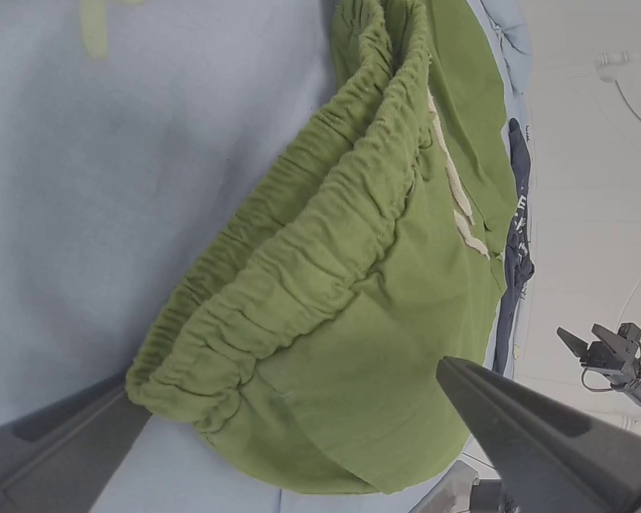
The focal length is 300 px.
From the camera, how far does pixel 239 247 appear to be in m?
0.085

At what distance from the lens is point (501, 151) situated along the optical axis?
9.91 inches

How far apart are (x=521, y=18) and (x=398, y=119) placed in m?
0.986

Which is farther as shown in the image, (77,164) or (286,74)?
(286,74)

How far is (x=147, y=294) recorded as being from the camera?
2.97 inches

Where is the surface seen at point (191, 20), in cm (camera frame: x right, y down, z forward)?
(-4.1, -7.6, 7.2)

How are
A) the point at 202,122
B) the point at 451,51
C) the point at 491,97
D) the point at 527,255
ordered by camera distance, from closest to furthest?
the point at 202,122, the point at 451,51, the point at 491,97, the point at 527,255

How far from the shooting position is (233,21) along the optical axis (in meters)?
0.084

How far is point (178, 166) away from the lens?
0.079 m

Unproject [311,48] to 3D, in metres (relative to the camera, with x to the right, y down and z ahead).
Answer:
(-0.003, -0.093, 0.114)

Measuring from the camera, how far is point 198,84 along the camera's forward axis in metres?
0.079

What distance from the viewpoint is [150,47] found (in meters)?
0.065

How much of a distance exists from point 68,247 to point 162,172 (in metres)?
0.033

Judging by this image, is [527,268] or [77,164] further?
[527,268]

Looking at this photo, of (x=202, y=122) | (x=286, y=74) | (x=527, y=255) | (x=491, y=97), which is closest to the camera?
(x=202, y=122)

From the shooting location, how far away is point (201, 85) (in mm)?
80

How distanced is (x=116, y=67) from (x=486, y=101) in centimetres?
26.4

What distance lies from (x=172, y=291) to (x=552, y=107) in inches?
58.20

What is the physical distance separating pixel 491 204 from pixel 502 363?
48.0cm

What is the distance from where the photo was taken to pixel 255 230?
0.283 ft

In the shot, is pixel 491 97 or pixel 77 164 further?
pixel 491 97

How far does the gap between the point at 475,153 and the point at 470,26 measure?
3.88 inches

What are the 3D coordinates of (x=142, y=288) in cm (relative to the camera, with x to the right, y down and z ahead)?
(-4.9, 1.0, 7.4)
